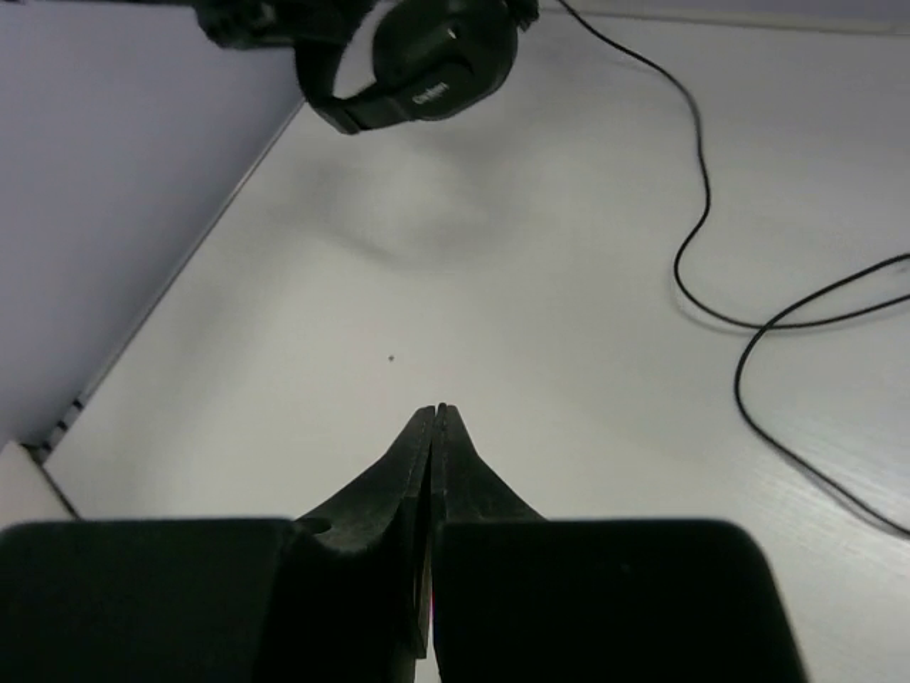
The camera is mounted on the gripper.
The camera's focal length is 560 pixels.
Distance the end effector must still advance to draw level with the headphones at 420,64? A rough figure will do.

257 mm in the pointing direction.

Which side of the fingers is the headphones at 420,64 on, and how far over? A rough figure will do.

My estimate is 16 mm to the left.

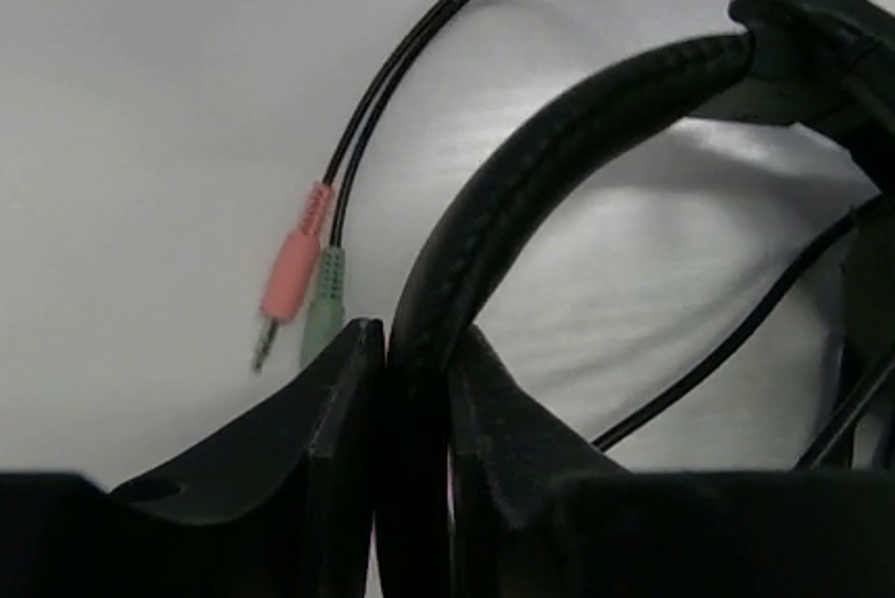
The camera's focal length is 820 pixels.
Distance the end effector must still advance to draw level with the green plug at 325,311? A rough figure will do.

30 mm in the pointing direction.

Which side of the fingers is the green plug at 325,311 on, and how far over? A rough figure will do.

My estimate is 22 mm to the left.

